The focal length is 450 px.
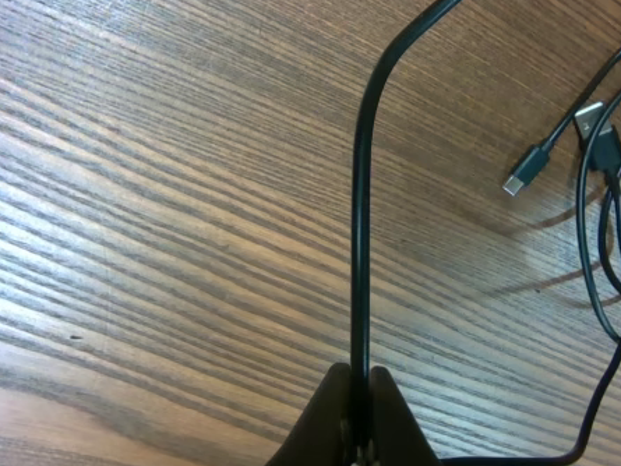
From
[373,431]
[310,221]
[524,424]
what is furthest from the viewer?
[524,424]

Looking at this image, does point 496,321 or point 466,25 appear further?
point 496,321

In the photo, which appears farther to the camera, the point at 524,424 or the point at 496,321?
the point at 524,424

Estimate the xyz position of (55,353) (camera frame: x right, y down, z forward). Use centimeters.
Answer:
(-10.7, 5.1, 20.4)

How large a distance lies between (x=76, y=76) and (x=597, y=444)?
324 millimetres

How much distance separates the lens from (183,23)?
0.540ft

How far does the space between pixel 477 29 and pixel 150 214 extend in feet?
0.488

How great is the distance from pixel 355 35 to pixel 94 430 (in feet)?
0.678

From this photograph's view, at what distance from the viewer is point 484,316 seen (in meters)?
0.215

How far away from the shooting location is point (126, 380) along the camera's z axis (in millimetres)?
211

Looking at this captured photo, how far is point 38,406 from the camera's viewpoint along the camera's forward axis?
8.35 inches

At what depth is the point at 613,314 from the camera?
0.222 metres

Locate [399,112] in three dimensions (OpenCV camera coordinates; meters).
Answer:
(0.036, -0.049, 0.180)

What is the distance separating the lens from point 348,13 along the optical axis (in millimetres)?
167

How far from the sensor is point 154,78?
0.558 ft

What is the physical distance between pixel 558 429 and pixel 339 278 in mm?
165

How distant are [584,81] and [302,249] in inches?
5.56

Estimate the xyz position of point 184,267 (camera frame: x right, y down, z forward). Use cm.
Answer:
(-5.1, 1.4, 19.5)

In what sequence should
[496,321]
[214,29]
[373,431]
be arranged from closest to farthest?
[373,431] < [214,29] < [496,321]

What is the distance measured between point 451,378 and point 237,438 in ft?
0.362

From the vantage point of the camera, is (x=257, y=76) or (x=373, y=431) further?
(x=257, y=76)

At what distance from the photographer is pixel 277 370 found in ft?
0.707

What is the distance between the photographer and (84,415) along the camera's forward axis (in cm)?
21.5
